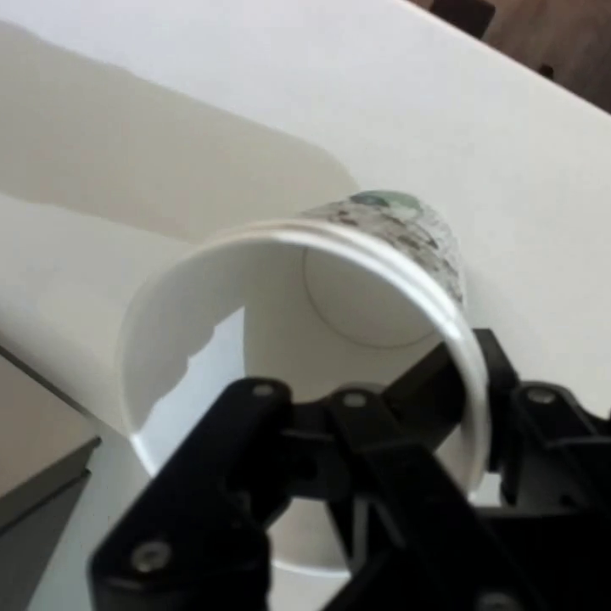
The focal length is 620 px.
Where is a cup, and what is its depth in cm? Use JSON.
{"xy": [238, 304], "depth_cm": 20.6}
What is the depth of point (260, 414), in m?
0.118
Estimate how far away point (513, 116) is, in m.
0.259
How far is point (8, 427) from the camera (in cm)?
31.5
